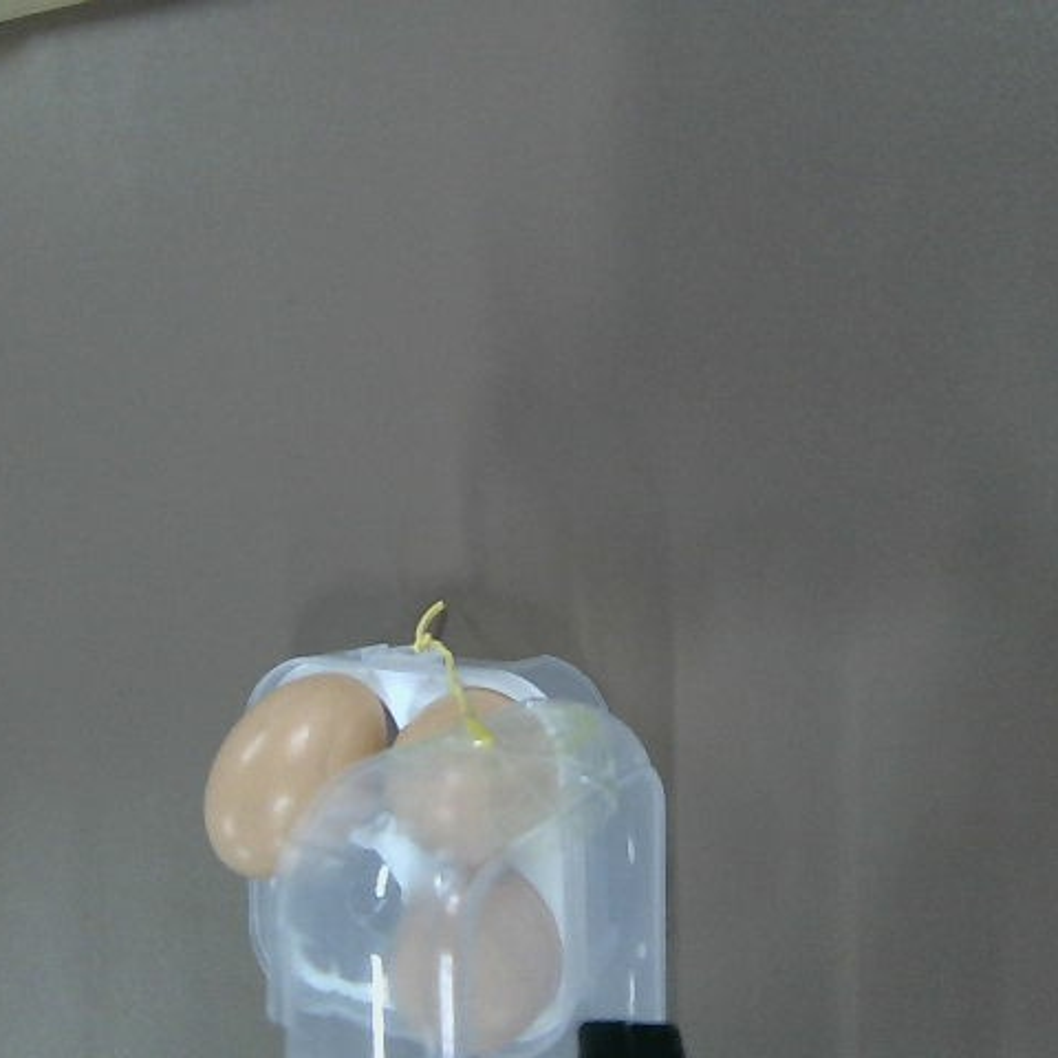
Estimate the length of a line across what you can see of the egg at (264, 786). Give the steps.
Real size: about 5.7 cm
Endpoints: (212, 845), (359, 681)
Apparent size = sqrt((359 - 212)^2 + (845 - 681)^2) = 220 px
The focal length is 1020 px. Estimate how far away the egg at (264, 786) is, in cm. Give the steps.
Distance from the camera = focal length * real size / apparent size = 1020 * 5.7 / 220 = 26.4 cm
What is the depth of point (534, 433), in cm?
28.9
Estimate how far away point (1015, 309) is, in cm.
23.5
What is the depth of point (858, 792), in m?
0.257
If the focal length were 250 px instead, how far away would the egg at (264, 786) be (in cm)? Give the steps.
Distance from the camera = focal length * real size / apparent size = 250 * 5.7 / 220 = 6.5 cm
